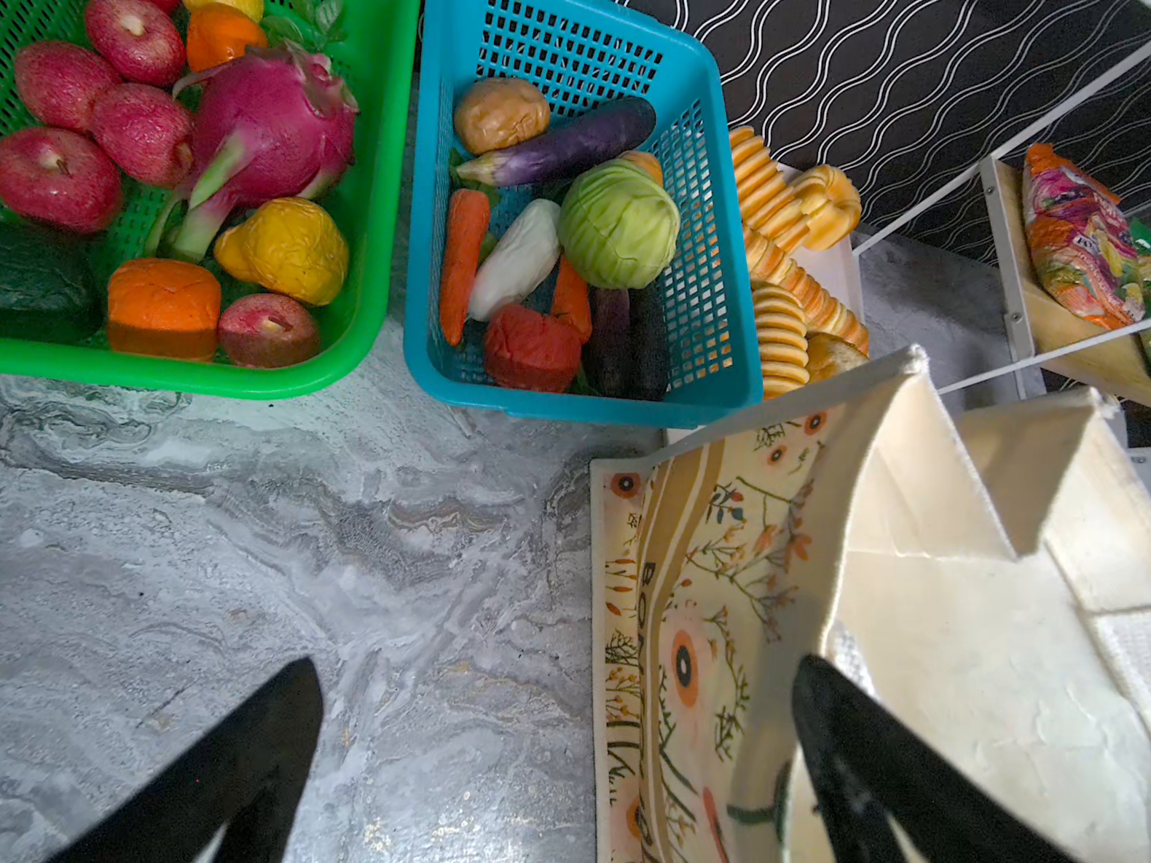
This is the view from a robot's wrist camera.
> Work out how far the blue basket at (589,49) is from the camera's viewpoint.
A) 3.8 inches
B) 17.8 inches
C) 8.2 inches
B) 17.8 inches
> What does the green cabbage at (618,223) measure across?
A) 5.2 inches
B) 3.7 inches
B) 3.7 inches
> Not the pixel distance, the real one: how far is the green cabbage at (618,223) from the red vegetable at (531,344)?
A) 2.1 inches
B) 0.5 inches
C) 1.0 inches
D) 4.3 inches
D) 4.3 inches
